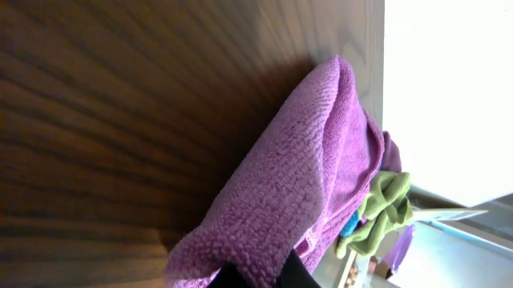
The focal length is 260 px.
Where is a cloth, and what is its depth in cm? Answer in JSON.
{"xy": [385, 206], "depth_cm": 43.1}
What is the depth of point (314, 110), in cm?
11.9
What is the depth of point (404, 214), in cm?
44.1
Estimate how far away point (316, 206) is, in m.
0.09
